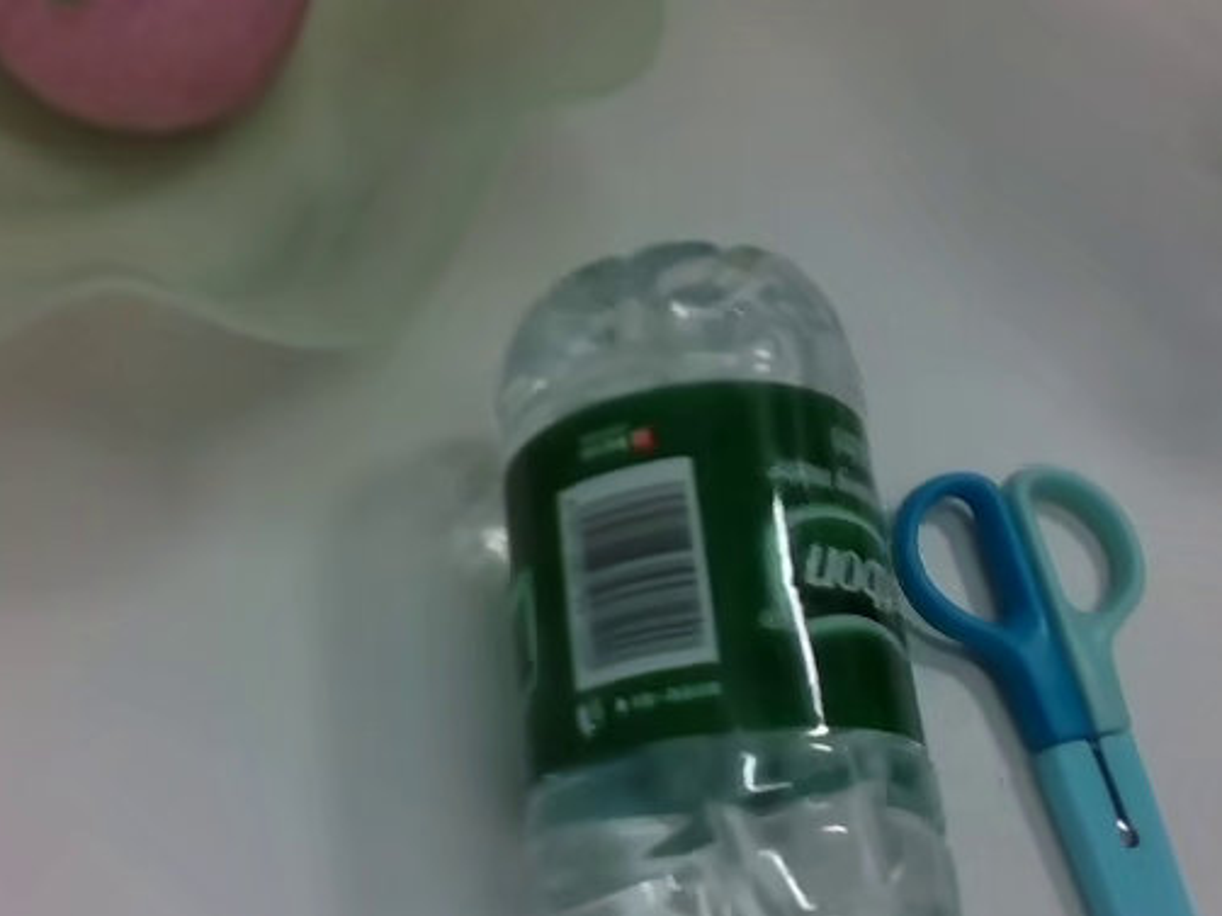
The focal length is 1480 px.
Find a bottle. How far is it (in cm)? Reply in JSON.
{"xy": [744, 892], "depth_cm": 17.6}
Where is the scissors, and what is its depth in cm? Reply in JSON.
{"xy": [1048, 654], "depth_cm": 27.4}
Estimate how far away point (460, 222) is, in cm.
23.3
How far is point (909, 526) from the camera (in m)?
0.281
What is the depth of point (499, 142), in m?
0.237
